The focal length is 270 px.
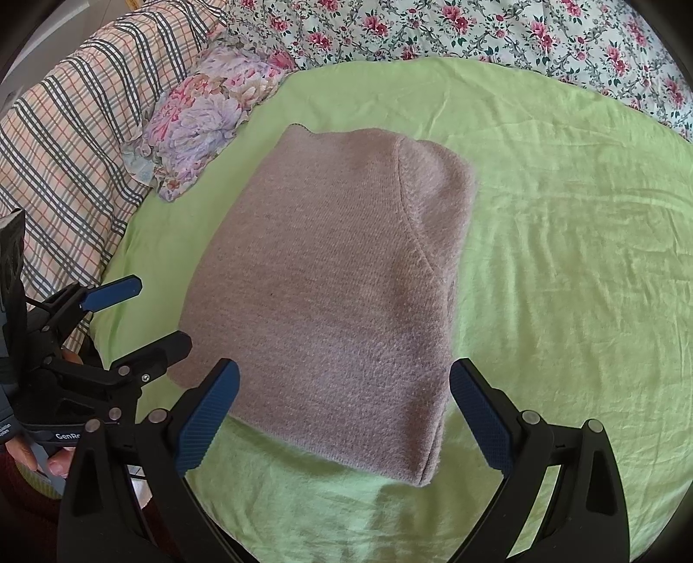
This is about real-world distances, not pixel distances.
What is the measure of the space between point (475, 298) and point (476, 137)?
21.7 cm

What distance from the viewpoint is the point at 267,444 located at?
174 millimetres

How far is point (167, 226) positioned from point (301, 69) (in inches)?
18.45

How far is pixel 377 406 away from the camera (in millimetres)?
152

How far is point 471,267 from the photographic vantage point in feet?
0.690

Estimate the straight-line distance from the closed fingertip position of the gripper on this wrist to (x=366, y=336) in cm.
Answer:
3.7

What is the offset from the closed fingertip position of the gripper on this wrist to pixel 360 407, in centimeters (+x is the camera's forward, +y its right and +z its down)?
(2.5, 0.9, 4.0)

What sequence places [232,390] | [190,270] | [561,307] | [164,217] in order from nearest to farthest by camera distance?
[232,390] → [561,307] → [190,270] → [164,217]

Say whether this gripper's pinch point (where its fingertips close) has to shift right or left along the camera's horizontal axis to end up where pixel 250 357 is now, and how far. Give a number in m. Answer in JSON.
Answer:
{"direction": "left", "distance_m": 0.064}

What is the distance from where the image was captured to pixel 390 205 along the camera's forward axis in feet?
0.644

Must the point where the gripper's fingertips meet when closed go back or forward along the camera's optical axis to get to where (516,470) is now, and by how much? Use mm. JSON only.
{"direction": "back", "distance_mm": 84}

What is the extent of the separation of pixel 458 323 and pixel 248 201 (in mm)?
209

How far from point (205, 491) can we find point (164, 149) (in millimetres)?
614

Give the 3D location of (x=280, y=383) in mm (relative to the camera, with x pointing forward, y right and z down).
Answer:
(163, -42, 64)

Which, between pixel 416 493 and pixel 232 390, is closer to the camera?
pixel 232 390

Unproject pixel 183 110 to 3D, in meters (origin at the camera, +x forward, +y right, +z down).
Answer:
(0.418, -0.362, -0.394)

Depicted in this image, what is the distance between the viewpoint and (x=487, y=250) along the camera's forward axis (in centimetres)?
21.4

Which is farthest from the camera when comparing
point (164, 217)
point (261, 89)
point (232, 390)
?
point (261, 89)

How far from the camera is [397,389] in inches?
5.95

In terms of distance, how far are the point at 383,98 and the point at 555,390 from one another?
1.421ft

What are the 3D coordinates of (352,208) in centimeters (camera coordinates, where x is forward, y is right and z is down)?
(19.9, 0.6, -5.9)

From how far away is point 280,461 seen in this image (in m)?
0.166

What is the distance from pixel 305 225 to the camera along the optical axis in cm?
19.7

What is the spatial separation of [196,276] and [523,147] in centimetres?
38.6

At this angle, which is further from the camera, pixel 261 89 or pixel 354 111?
pixel 261 89

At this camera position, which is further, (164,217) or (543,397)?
(164,217)

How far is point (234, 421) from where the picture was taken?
0.616 ft
